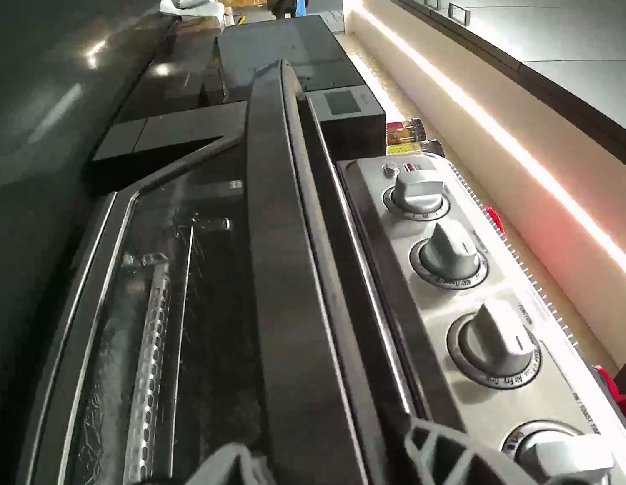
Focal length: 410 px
range to the surface at (490, 433): 162 mm
distance camera to the surface at (148, 178): 364 mm
the surface at (405, 423) camera depth: 97 mm
dist the surface at (375, 431) to the surface at (537, 331): 155 mm
